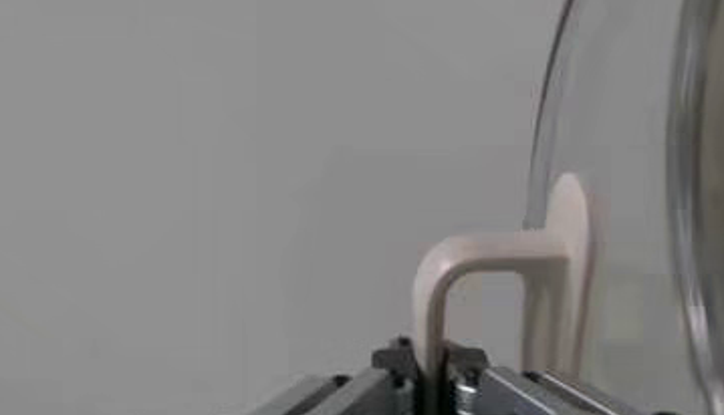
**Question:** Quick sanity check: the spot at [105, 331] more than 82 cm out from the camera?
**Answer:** No

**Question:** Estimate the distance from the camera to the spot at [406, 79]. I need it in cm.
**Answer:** ~51.5 cm

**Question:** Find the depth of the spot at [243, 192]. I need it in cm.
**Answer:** ~55.0 cm

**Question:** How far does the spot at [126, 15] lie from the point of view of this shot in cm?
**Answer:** ~54.0 cm

